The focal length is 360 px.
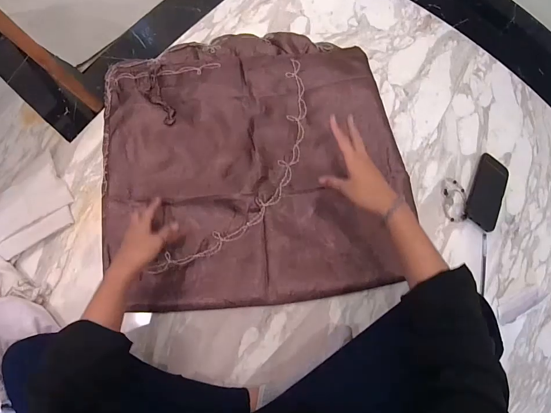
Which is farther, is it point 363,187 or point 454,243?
point 454,243

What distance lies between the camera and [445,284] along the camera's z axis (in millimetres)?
464

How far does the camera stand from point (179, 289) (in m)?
0.591

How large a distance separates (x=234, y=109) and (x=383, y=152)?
1.002 ft

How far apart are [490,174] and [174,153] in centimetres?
67.4

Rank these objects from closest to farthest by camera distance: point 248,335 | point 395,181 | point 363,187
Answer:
point 363,187
point 248,335
point 395,181

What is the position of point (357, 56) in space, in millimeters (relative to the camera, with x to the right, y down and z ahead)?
(195, -330, 738)

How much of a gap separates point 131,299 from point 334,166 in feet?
1.453

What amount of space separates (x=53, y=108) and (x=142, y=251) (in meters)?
0.881

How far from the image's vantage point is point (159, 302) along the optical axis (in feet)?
1.907

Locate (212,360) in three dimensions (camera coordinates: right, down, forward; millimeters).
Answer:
(-100, 266, 568)

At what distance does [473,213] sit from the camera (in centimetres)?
65.1

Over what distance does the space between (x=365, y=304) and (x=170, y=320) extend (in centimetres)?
34.5

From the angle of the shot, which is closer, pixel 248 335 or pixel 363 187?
pixel 363 187

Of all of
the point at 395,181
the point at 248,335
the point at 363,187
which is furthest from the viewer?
the point at 395,181

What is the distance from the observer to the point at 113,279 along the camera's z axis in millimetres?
447

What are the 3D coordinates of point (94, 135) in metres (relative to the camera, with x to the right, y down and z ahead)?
(-0.387, -0.155, 0.690)

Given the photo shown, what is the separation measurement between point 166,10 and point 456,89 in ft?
2.477

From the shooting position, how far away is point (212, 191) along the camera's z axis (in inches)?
25.40

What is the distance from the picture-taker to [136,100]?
0.698 metres

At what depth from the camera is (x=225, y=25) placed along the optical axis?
2.555ft

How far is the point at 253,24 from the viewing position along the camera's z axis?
0.780 meters

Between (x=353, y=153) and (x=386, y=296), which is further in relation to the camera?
(x=386, y=296)
